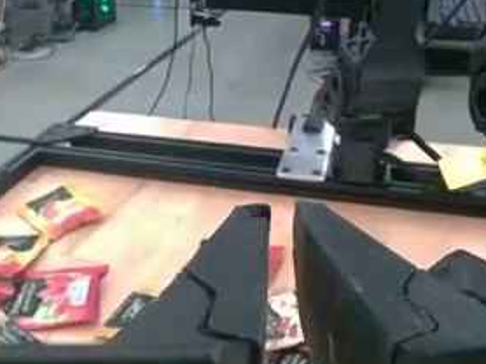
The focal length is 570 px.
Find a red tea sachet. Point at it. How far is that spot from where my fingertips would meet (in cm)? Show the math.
Where the fingertips would meet: pixel (272, 216), depth ~ 11.0 cm
Red tea sachet: pixel (62, 209), depth ~ 55.5 cm
Ahead = object depth - fingertip depth = 55.5 - 11.0 = 44.5 cm
Right of the fingertips ~ -16.5 cm
Down from the fingertips ~ 7.1 cm
Total distance = sqrt(ahead**2 + right**2 + down**2) = sqrt(44.5**2 + (-16.5)**2 + 7.1**2) = 48.0 cm
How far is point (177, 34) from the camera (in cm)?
465.8
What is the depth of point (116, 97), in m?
3.41
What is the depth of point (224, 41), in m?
4.52
